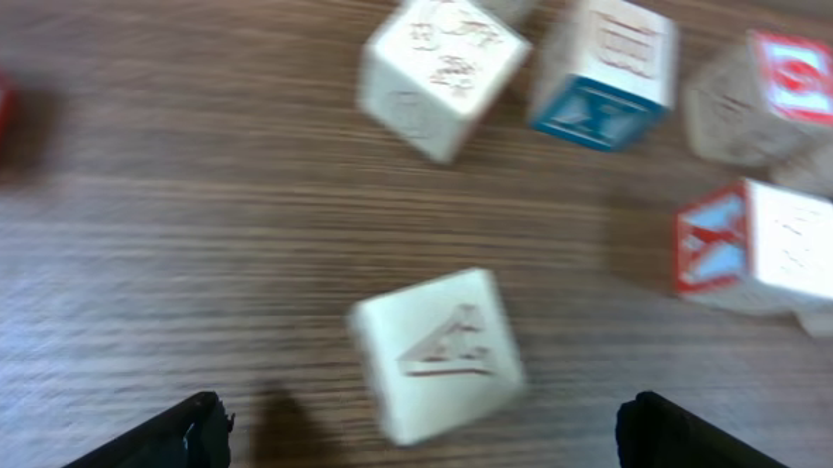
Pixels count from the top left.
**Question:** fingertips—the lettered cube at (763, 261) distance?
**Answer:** 10.2 centimeters.

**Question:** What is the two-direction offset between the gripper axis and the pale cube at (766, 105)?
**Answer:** 10.5 centimeters to the right; 5.2 centimeters up.

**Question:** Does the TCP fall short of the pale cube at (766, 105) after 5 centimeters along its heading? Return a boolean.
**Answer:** True

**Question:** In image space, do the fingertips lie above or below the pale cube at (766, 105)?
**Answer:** Below.

